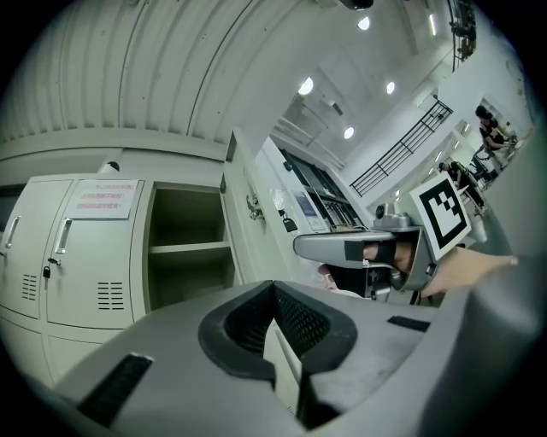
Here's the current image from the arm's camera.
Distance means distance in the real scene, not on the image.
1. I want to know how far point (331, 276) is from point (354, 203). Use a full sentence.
As the crow flies, point (331, 276) to point (354, 203) is 582.0 centimeters.
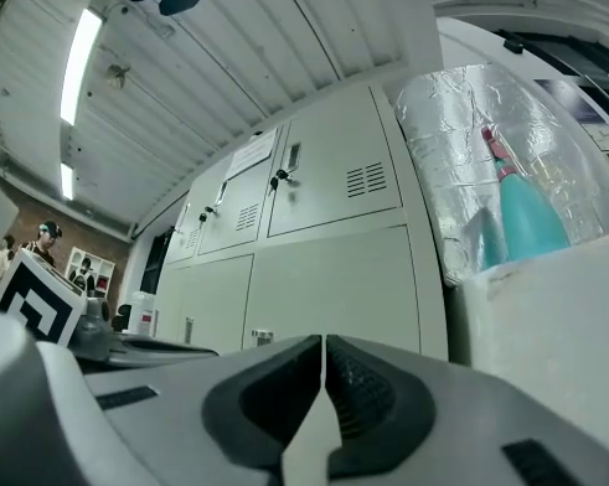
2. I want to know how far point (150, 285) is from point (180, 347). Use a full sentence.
As the crow flies, point (150, 285) to point (180, 347) is 388.5 centimeters.
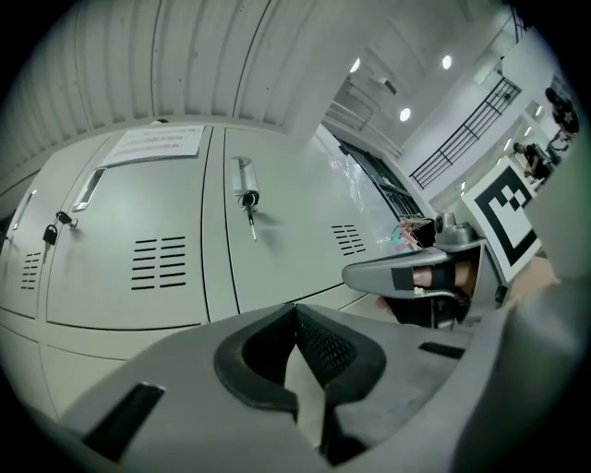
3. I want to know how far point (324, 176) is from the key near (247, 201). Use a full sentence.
As the crow flies, point (324, 176) to the key near (247, 201) is 23.2 centimeters.
